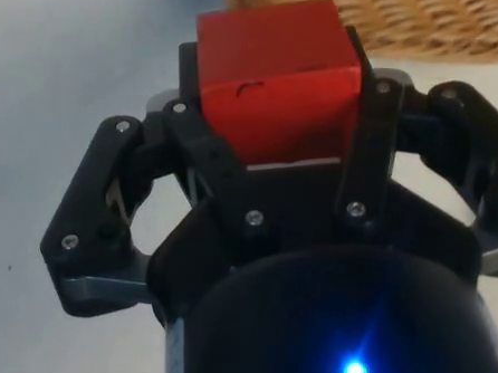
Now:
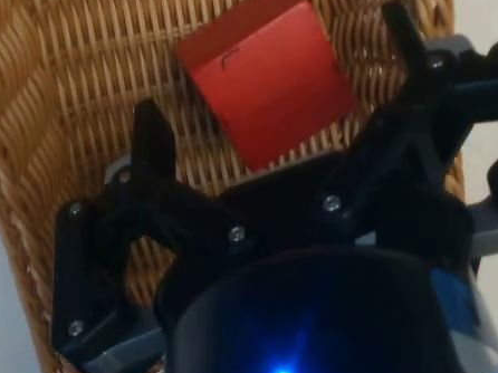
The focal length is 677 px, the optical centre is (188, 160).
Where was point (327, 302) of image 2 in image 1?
on the gripper
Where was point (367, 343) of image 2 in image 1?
on the gripper
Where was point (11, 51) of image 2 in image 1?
out of view
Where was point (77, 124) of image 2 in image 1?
out of view
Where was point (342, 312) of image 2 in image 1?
on the gripper
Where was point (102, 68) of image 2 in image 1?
out of view
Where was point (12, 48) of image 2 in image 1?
out of view
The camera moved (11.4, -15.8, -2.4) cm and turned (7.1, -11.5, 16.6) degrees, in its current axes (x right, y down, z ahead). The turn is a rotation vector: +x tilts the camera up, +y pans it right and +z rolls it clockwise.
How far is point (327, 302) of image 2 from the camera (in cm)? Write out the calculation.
In image 1: it moves with the camera, so can't triangulate
Depth by eye ~ 11.3 cm
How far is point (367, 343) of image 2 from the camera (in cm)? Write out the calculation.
In image 1: it moves with the camera, so can't triangulate
Depth by eye ~ 10.6 cm
